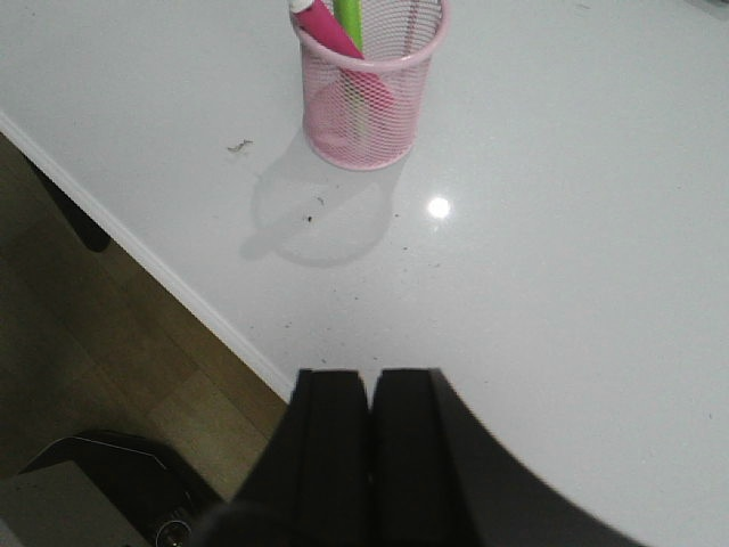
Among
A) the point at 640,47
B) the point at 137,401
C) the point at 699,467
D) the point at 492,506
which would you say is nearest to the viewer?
the point at 492,506

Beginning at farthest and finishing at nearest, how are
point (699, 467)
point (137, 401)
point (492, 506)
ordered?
point (137, 401), point (699, 467), point (492, 506)

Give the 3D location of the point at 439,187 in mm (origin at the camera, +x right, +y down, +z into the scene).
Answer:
(53, -49, 379)

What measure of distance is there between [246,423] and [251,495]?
100.2 cm

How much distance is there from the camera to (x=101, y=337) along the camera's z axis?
42.41 inches

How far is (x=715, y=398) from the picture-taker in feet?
1.063

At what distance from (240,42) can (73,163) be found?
0.152 metres

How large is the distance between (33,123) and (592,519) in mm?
422

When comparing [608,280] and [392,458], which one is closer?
[392,458]

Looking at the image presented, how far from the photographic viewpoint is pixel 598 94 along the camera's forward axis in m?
0.422

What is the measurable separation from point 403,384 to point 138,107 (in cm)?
35.6

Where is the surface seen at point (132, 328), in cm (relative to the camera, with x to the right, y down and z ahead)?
(-44.0, 13.2, 108.8)

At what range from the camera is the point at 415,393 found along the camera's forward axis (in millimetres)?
107

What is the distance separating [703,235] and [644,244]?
0.137 ft

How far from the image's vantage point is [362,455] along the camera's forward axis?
90mm

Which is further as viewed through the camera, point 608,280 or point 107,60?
point 107,60

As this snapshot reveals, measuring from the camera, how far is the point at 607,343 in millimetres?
336

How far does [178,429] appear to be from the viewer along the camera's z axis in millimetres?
1015

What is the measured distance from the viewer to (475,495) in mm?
75

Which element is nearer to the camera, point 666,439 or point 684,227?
point 666,439

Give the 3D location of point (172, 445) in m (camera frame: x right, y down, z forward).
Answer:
(-0.335, 0.328, 1.003)

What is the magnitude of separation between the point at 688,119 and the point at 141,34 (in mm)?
411

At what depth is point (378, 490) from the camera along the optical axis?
0.085 metres
